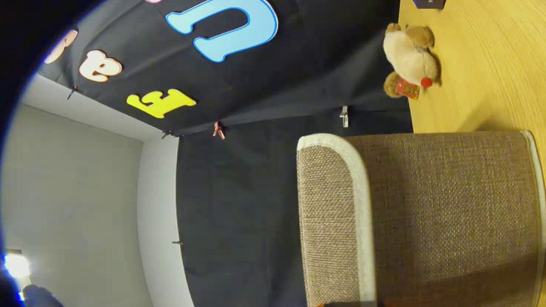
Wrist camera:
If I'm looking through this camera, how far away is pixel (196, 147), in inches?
59.1 in.
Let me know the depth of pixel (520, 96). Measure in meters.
0.120 m.
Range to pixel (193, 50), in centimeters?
76.1 cm.
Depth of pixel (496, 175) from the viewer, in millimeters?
109 mm.
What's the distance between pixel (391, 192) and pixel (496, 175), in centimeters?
7.8 cm.
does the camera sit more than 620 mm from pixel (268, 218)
Yes.
